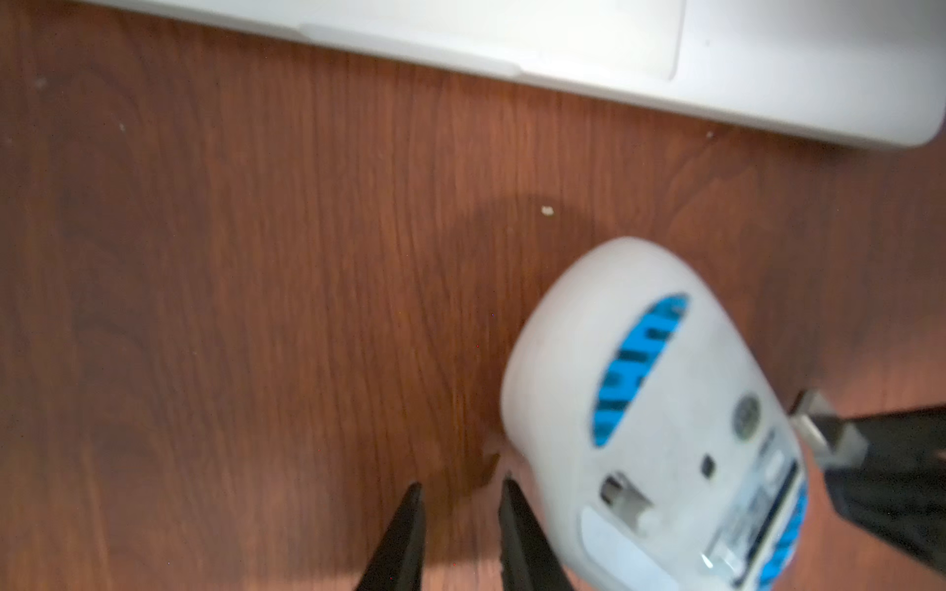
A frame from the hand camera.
(1) What's the left-right and up-down distance between where the gripper is pointing and the laptop (centimetres)? Format: JSON Positive means right and up.
Solution: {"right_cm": 10.5, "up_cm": 10.1}
(2) What's the approach-axis offset to the laptop from the fingertips (centimetres)? Format: JSON
Solution: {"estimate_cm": 5.0}
